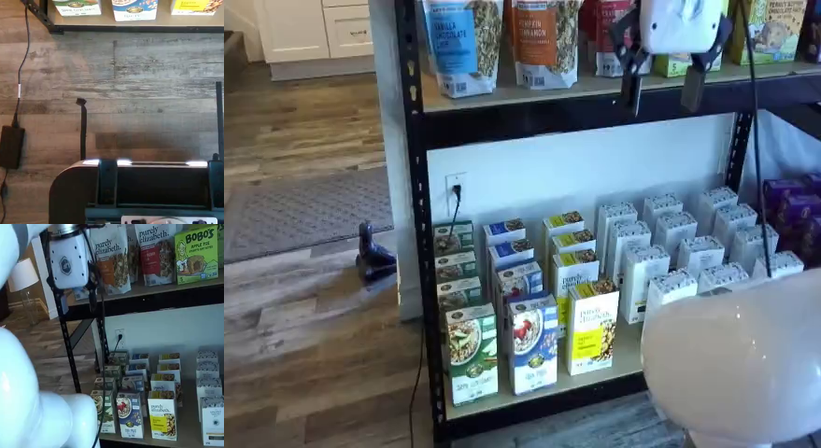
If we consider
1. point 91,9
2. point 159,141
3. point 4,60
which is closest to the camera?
point 91,9

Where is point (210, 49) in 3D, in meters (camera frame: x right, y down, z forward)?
(0.329, -0.210, 0.933)

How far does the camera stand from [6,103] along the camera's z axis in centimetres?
100.4

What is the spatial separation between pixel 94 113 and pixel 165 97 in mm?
246

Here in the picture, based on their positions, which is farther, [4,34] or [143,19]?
[4,34]

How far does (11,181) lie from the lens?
3.269ft

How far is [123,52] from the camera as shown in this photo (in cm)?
96.2

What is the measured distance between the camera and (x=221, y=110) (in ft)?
3.022

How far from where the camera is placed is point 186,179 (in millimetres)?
610

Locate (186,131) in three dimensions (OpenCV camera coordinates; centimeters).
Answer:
(25.2, 6.5, 93.2)

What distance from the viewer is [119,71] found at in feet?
3.155

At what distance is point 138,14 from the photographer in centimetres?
82.7

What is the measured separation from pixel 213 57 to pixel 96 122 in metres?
0.450

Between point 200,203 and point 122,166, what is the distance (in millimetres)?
190

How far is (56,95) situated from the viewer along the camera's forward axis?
985 millimetres

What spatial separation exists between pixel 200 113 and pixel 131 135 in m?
0.243

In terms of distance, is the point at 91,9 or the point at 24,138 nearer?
the point at 91,9

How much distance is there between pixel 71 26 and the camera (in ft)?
3.024

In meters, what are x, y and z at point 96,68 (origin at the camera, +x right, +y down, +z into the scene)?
(-0.052, -0.149, 0.971)

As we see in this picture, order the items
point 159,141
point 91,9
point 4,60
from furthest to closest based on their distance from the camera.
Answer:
point 4,60 → point 159,141 → point 91,9

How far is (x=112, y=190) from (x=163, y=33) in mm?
582

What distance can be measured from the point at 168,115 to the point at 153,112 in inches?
2.08

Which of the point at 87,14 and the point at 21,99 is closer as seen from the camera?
the point at 87,14
